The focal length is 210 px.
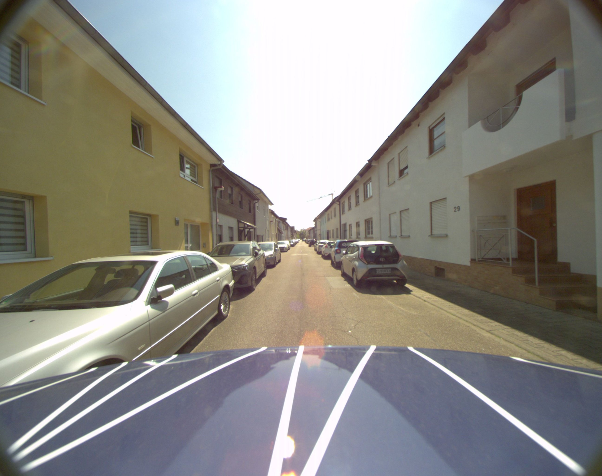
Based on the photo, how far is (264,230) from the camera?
2711 centimetres

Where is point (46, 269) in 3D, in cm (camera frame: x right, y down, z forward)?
(-470, 54, 389)

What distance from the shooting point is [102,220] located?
501 cm

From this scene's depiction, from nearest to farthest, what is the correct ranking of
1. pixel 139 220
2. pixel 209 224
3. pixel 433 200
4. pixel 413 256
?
pixel 139 220 → pixel 433 200 → pixel 413 256 → pixel 209 224

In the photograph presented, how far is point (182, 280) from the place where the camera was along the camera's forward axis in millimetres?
3164

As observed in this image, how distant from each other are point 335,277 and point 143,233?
7349mm

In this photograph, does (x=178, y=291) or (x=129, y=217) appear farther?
(x=129, y=217)

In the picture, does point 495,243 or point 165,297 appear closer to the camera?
point 165,297

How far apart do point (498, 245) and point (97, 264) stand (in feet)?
33.4

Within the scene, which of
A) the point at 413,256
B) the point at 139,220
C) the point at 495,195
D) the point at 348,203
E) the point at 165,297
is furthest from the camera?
the point at 348,203

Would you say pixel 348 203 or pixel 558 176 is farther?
pixel 348 203

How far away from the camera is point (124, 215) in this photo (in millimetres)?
5656

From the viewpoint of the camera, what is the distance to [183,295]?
309 cm

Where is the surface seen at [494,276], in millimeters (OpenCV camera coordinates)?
(4818, 904, 5297)

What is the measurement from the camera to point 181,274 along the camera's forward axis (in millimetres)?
3264

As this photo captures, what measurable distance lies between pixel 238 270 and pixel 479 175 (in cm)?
686

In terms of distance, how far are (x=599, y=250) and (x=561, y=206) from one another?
208 cm

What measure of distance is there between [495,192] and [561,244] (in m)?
1.91

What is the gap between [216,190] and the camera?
11.0 m

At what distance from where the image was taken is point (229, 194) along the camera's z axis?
1455 centimetres

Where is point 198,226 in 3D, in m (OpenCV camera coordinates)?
(-5.16, -0.68, 10.54)

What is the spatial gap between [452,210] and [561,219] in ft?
7.38

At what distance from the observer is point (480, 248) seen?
19.3ft
